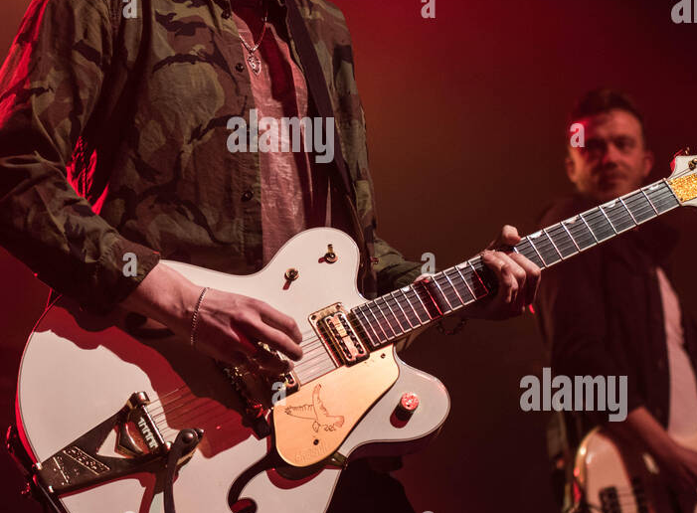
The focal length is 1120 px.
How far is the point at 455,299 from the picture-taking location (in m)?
2.79

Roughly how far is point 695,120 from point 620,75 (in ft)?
1.46

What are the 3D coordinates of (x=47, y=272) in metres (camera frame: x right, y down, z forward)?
(-0.63, 0.04, 2.33)

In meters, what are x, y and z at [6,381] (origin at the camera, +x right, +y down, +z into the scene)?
(-1.26, 0.46, 4.11)

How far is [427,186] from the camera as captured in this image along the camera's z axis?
471cm

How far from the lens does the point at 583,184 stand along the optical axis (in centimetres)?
475

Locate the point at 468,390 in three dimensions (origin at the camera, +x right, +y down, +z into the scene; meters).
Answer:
(0.53, 0.59, 5.08)

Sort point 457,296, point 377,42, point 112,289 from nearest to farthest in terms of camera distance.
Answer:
point 112,289 → point 457,296 → point 377,42

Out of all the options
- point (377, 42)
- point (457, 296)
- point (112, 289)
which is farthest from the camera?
point (377, 42)

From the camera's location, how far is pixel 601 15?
4798mm

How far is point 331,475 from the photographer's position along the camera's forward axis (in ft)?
8.22

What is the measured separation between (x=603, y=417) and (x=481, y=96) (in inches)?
55.3

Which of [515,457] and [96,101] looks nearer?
[96,101]

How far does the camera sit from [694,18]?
4.92 m

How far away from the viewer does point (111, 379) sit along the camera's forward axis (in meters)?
2.39

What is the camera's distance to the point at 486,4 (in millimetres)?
4664

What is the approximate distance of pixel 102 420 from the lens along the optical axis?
7.76 feet

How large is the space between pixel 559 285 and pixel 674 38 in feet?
4.41

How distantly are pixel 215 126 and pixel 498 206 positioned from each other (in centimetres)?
240

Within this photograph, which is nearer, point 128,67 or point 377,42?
point 128,67

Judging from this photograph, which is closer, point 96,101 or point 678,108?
point 96,101

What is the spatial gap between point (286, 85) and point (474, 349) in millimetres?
2592

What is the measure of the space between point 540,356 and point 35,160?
129 inches
